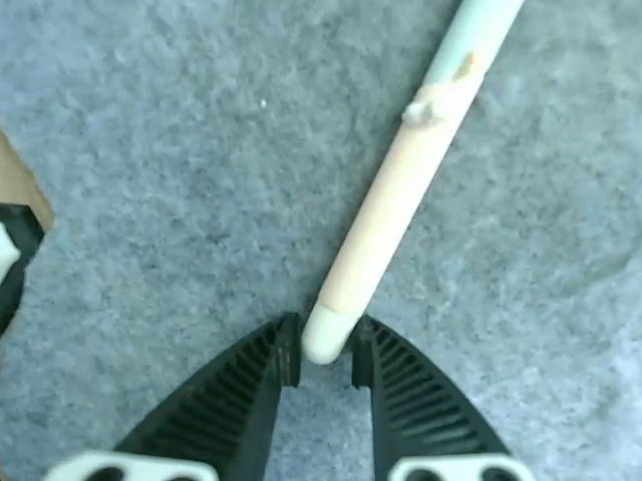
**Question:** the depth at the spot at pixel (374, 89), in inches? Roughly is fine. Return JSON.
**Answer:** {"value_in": 4}

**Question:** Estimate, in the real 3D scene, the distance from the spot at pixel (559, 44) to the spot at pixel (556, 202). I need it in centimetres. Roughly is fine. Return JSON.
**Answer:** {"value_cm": 4}

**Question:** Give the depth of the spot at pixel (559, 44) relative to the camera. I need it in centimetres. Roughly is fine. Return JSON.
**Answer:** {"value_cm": 11}

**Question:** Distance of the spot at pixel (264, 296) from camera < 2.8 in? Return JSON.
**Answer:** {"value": false}

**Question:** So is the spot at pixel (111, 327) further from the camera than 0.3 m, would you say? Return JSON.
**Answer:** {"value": false}

